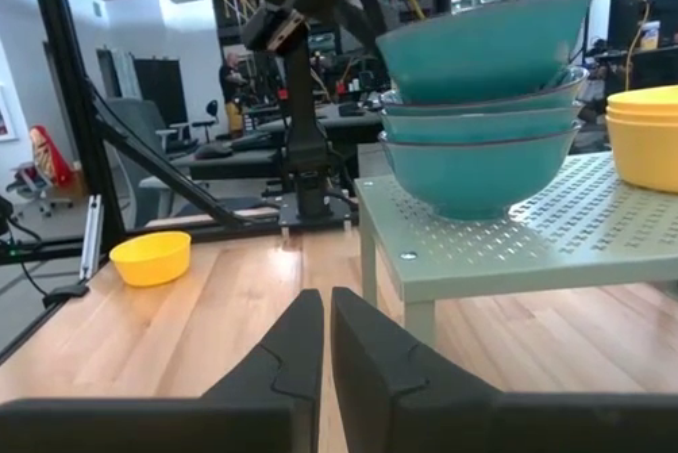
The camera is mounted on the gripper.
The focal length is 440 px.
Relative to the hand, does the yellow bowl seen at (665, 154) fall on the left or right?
right
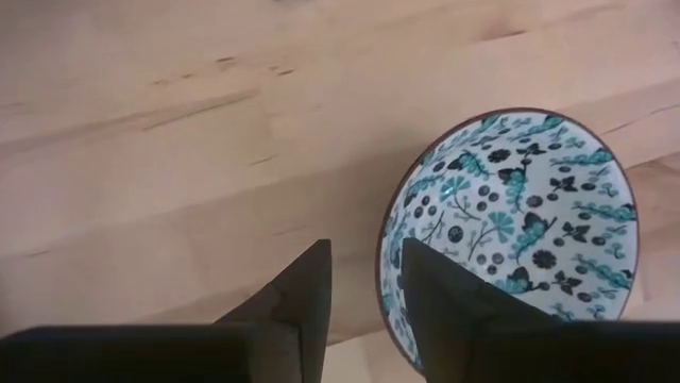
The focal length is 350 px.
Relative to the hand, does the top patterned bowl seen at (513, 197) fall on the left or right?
right
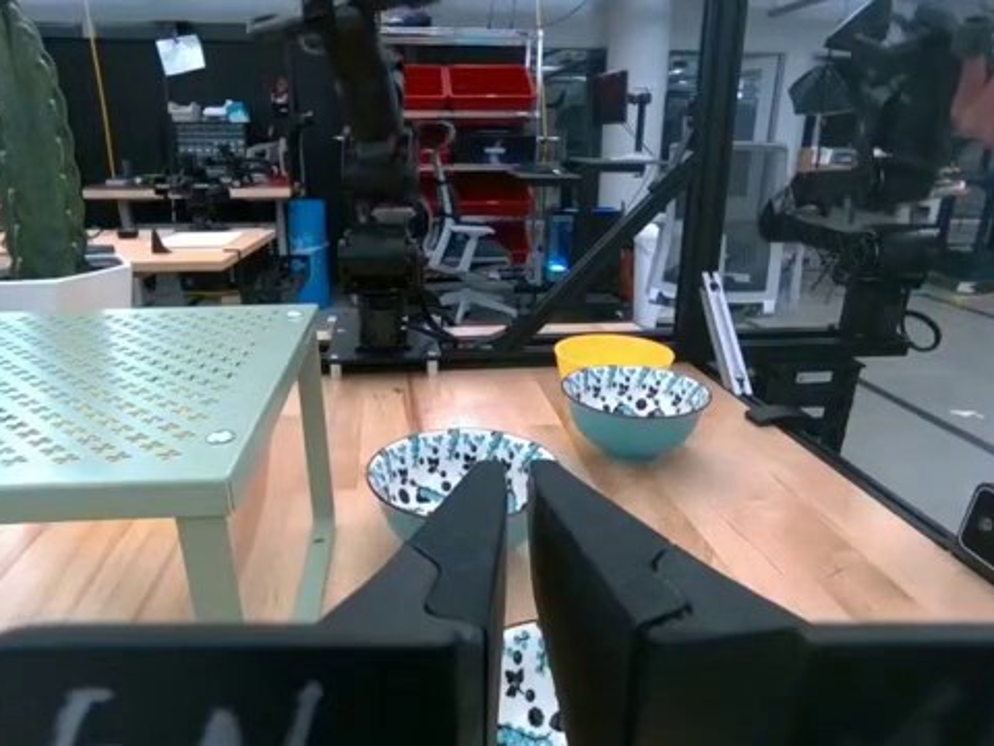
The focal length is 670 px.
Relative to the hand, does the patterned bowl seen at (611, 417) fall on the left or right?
right
